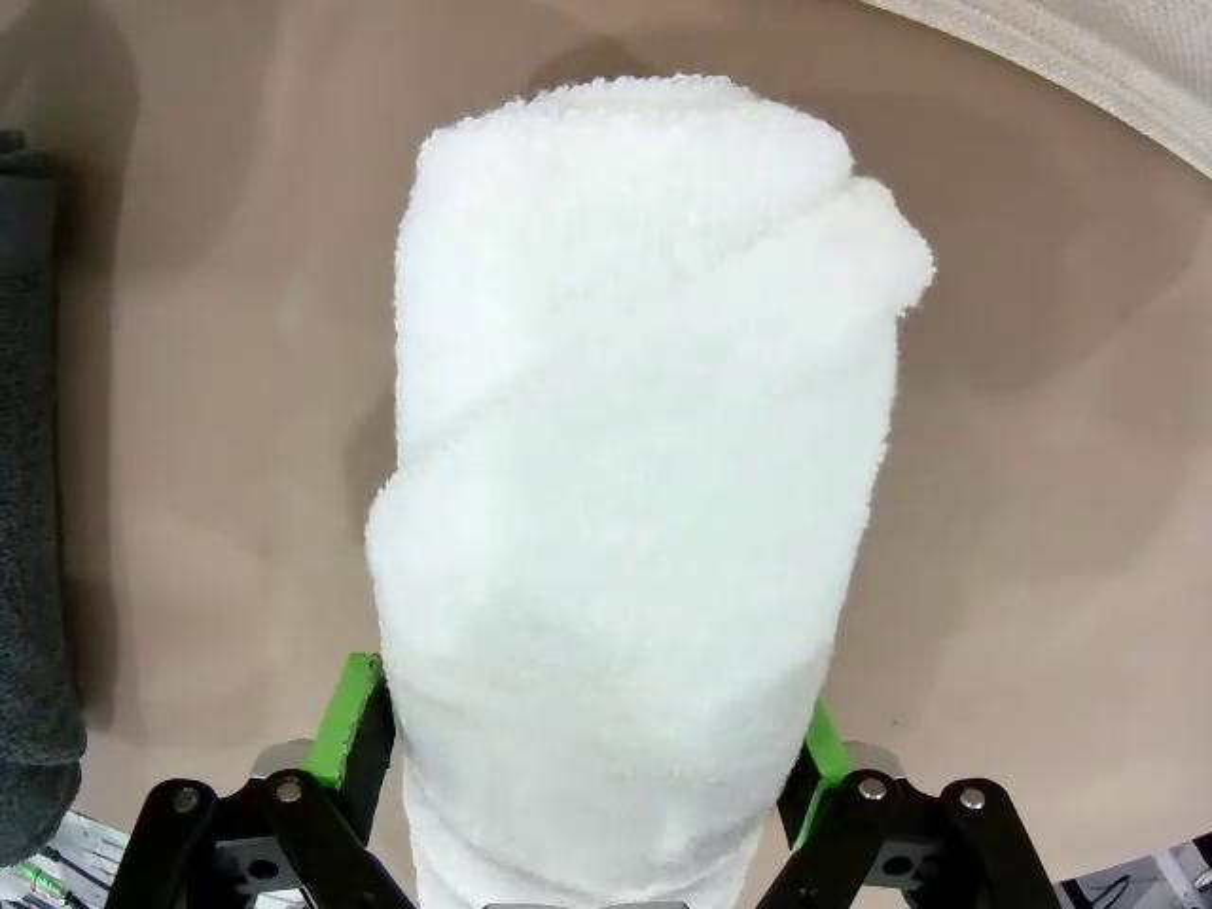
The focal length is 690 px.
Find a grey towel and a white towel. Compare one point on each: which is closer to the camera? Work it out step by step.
Grey towel: pixel (29, 476), depth: about 13.0 cm
White towel: pixel (625, 493), depth: about 7.8 cm
Comparison: 7.8 < 13.0
Answer: white towel
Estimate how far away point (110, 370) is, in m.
0.14
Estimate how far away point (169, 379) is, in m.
0.15
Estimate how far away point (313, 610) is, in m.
0.17
